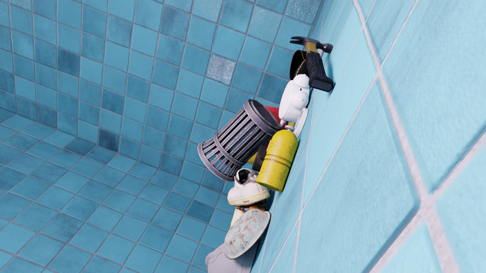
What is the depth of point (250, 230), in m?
0.888
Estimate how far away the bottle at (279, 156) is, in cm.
87.9
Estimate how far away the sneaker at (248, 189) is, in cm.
106.2
